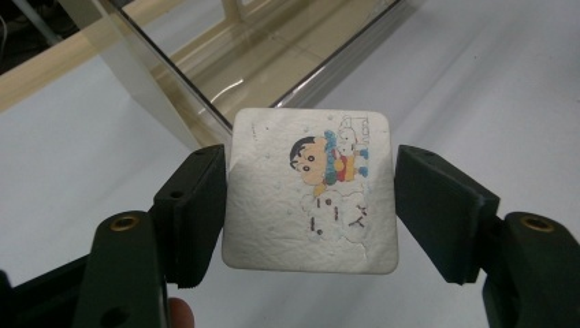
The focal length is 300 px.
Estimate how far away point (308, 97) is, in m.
0.250
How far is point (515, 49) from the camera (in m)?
0.265
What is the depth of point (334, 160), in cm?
9.3
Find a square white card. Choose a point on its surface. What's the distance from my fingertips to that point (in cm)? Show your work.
Where the fingertips would meet: pixel (315, 183), depth ≈ 11.4 cm
Square white card: pixel (311, 216), depth ≈ 8.8 cm
Forward = object depth - fingertip depth = 8.8 - 11.4 = -2.6 cm
Right of the fingertips ≈ -0.3 cm
Down from the fingertips ≈ 0.8 cm
Straight-line distance = √(forward² + right² + down²) = √((-2.6)² + (-0.3)² + 0.8²) = 2.7 cm
